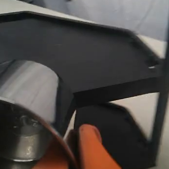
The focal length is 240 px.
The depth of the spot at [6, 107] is 14.8 centimetres.
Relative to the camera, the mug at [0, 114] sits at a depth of 14.8 centimetres.
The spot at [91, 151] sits 9.1 centimetres from the camera.
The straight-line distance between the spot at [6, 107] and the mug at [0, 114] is 0.6 centimetres.
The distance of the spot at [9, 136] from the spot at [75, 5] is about 81.9 centimetres.
